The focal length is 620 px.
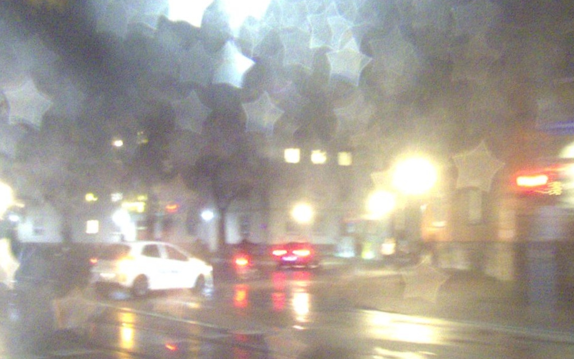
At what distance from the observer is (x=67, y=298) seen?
15038 mm

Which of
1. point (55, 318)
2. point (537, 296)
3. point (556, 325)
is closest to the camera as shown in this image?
point (55, 318)

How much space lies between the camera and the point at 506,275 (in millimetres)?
21722

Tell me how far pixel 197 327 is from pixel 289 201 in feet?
146

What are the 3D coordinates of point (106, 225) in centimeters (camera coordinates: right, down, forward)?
(-1915, 467, 6349)

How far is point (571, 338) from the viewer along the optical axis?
1037 cm

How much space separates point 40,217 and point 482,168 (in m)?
50.6

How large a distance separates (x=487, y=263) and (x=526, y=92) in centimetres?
912

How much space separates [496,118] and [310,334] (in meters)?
17.6

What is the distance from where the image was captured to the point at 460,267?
31.0 metres

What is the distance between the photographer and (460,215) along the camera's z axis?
1241 inches

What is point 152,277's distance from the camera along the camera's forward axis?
1583 centimetres

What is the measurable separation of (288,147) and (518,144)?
3483cm

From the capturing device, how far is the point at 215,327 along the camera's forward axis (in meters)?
9.91

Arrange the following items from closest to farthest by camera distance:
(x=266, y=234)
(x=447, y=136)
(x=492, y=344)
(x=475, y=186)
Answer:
(x=492, y=344) → (x=475, y=186) → (x=447, y=136) → (x=266, y=234)

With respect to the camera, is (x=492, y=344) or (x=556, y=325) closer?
(x=492, y=344)

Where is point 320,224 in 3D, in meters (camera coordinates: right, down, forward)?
(2.86, 4.00, 56.01)

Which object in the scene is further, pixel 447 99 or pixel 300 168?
pixel 300 168

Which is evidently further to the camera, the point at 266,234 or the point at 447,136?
the point at 266,234

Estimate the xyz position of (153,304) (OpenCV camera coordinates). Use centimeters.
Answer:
(-305, 277, 1363)

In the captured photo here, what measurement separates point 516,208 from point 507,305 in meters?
6.79

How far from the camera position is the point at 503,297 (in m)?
15.7

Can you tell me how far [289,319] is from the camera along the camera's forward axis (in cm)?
1181
